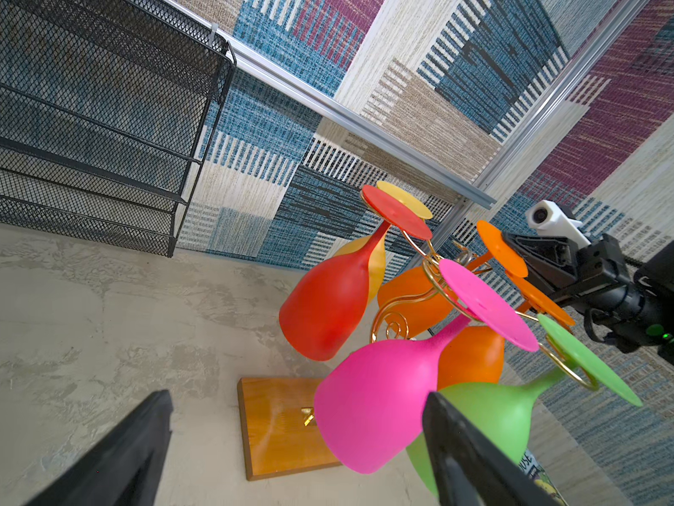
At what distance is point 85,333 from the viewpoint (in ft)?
1.15

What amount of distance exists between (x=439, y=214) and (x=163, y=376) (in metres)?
0.86

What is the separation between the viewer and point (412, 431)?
24.2 centimetres

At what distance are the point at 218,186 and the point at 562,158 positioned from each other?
84.0cm

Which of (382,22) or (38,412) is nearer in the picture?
(38,412)

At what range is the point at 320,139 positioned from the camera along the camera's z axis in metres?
0.61

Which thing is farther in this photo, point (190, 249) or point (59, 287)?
point (190, 249)

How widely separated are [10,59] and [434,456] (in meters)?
0.61

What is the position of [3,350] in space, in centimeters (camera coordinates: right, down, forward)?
(-39.6, 11.0, 28.4)

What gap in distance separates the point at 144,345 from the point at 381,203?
0.39 meters

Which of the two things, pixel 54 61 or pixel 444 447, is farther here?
pixel 54 61

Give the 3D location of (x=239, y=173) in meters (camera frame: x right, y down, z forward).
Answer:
(-0.209, -0.158, 0.572)

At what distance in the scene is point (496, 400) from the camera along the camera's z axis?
277 mm

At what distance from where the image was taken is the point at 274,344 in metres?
0.53

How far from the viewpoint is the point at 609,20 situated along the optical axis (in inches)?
29.23

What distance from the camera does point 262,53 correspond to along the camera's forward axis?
0.46m

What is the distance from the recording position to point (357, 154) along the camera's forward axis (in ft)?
2.23
